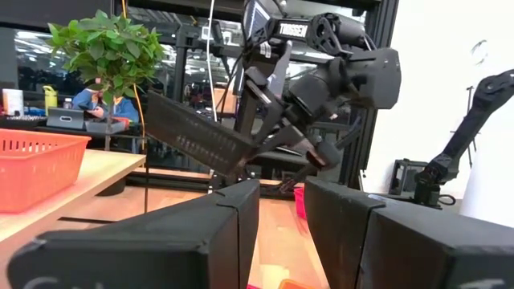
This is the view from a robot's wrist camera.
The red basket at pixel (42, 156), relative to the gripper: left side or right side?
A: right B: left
B: left
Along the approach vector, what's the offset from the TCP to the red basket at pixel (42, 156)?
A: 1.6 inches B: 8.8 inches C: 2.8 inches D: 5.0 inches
D: 5.0 inches
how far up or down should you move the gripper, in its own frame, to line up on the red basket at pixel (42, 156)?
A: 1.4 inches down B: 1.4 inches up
A: 1.4 inches down
